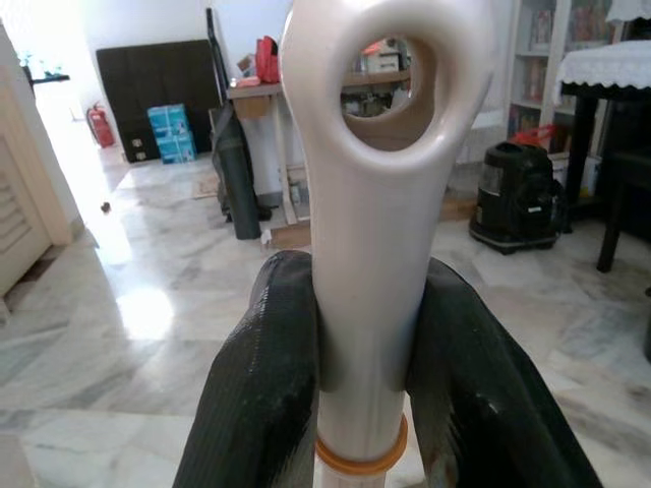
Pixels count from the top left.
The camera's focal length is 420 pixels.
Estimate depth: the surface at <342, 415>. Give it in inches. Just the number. 3.4
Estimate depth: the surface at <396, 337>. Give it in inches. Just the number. 3.0
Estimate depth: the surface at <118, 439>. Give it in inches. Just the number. 40.8
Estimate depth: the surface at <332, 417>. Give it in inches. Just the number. 3.5
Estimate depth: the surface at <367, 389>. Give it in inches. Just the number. 3.2
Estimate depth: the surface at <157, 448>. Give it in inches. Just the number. 39.6
